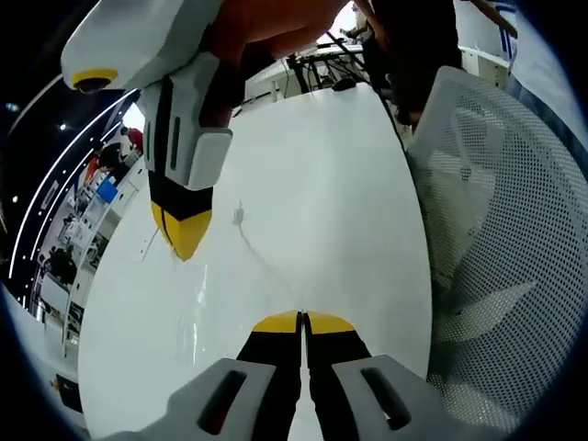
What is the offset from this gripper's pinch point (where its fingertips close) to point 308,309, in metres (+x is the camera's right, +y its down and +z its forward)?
(0.012, 0.044, 0.067)

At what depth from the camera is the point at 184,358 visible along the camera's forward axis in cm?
18.9

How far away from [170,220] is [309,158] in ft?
0.982

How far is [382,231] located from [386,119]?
0.296 m

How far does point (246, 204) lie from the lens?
33.6cm

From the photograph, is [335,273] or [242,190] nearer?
[335,273]

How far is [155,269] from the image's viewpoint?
0.328 meters

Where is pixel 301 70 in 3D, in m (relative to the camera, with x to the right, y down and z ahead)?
(0.013, -0.732, 0.741)

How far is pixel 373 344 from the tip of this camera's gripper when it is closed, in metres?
0.101

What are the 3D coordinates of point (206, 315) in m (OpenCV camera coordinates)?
(-0.129, 0.132, 0.225)

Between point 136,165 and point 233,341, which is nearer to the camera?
point 233,341

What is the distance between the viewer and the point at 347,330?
81 millimetres

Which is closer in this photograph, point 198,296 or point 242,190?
point 198,296

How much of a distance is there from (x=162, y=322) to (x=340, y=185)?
0.379 metres

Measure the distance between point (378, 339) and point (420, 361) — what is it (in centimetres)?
5.1

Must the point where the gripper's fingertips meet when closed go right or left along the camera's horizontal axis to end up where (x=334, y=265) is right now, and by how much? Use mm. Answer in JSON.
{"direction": "right", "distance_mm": 43}

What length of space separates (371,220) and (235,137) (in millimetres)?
559

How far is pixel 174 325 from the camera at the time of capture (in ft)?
0.751

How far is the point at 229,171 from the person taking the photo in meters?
0.448

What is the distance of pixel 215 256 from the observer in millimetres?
286

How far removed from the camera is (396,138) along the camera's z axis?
1.025 feet

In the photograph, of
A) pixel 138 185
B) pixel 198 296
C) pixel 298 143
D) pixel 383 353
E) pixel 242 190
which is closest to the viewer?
pixel 383 353

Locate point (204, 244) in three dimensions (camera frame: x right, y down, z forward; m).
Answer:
(-0.167, 0.043, 0.314)

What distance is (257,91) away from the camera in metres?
4.178

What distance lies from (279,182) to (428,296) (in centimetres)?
28.9

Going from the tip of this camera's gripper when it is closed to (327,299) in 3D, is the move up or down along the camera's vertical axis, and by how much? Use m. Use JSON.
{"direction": "down", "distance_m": 0.033}

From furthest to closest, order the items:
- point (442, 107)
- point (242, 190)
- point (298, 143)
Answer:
point (298, 143) → point (242, 190) → point (442, 107)
